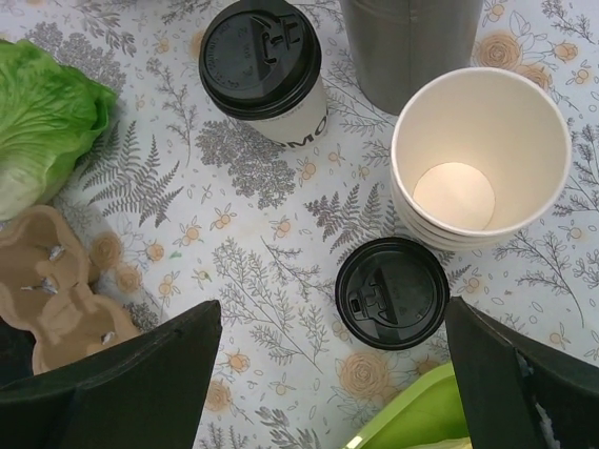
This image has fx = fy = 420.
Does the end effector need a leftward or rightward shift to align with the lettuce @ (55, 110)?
Left, that's it.

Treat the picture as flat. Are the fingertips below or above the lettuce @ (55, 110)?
The fingertips appear below the lettuce @ (55, 110) in the picture.

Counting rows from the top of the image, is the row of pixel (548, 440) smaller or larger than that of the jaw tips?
The row number is larger for pixel (548, 440).

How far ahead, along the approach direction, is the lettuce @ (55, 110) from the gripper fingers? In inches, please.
About 10.0 in.

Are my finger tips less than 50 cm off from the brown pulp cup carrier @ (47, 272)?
yes

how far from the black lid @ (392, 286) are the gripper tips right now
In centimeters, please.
It measures 20.6 cm.

